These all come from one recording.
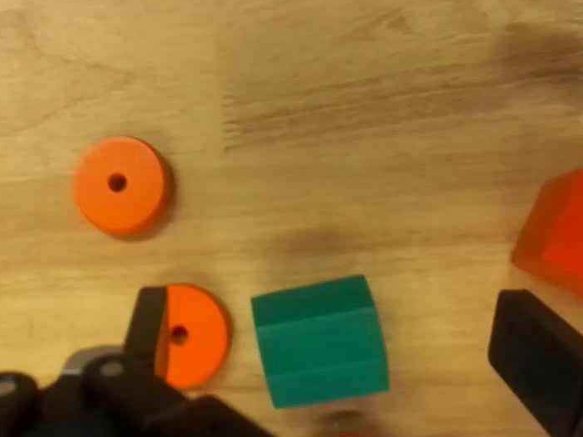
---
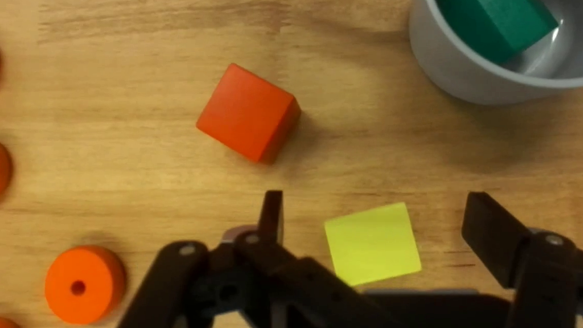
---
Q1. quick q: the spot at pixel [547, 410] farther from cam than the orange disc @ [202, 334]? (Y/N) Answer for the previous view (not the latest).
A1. N.

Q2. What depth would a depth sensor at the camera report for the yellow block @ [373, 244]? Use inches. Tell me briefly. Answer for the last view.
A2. Depth: 5.9 inches.

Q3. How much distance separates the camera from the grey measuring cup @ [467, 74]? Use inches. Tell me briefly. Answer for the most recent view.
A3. Somewhere near 5.4 inches.

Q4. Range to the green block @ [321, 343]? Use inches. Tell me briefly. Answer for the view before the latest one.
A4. That's 7.4 inches.

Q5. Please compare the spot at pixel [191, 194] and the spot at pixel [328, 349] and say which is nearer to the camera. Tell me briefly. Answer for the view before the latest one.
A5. The spot at pixel [328, 349] is closer.

